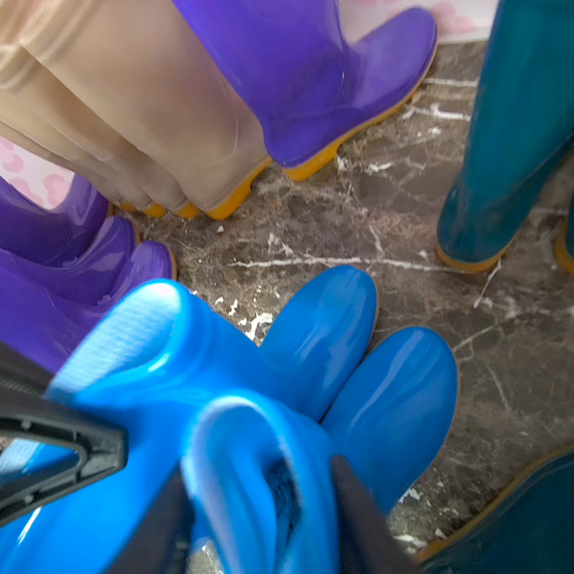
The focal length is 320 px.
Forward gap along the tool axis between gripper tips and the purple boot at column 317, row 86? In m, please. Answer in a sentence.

Along where the gripper points, the separation between its tips and the purple boot at column 317, row 86 is 0.325m.

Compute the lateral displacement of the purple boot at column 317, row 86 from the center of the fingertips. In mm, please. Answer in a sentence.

The arm's lateral step to align the jaws with the purple boot at column 317, row 86 is 59mm right.

